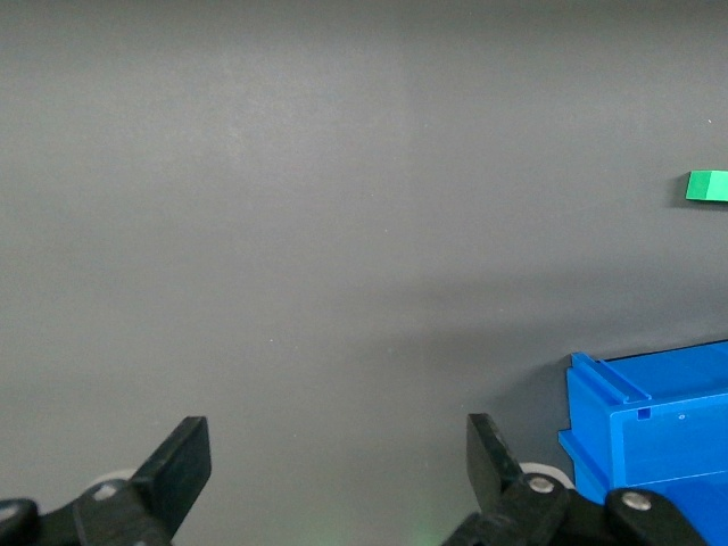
Which is the closer of the two, point (109, 526) or point (627, 340)? Use a full sentence.
Answer: Of point (109, 526) and point (627, 340), nearest the camera position is point (109, 526).
How far away does point (586, 96) sit from the point where this was shot? Use a full sentence.
Answer: The distance from the camera to point (586, 96) is 535 millimeters.
Which is at a greater distance from the camera, point (643, 323) or point (557, 518)? Use a full sentence.
Answer: Between point (643, 323) and point (557, 518), the one lying at greater depth is point (643, 323).
If you stretched a string from point (643, 323) straight to point (557, 518), how long would it be? Use a full sentence.
Answer: Measured in 3D, the distance from point (643, 323) to point (557, 518) is 600 millimeters.
What distance is point (249, 412) from the camera at? Use a full sentence.
Answer: The photo places point (249, 412) at a depth of 614 millimeters.
Does the gap between the lens and point (701, 214) exceed 1100 millimeters? True or false?
Answer: false
